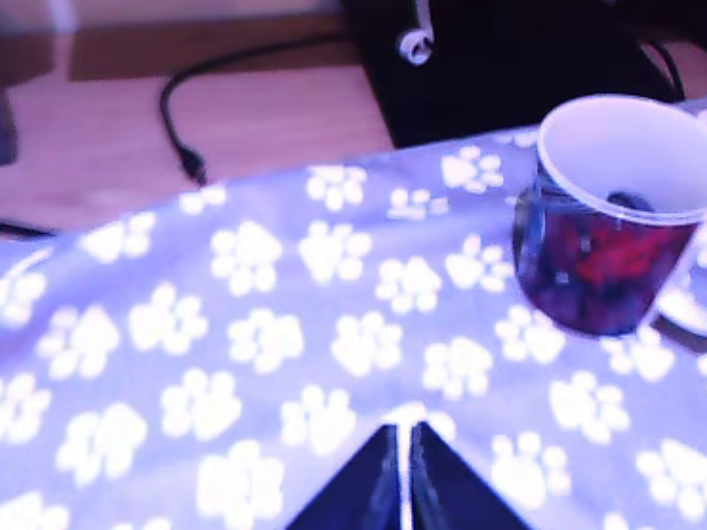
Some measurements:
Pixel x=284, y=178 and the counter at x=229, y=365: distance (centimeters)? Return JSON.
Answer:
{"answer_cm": 10.2}
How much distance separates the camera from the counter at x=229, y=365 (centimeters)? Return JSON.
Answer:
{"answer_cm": 36.1}
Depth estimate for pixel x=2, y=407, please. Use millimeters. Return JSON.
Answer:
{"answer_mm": 341}
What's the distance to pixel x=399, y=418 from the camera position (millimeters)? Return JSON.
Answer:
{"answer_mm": 348}
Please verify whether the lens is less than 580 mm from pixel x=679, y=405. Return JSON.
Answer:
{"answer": true}
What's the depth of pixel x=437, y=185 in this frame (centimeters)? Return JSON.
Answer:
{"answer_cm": 44.2}
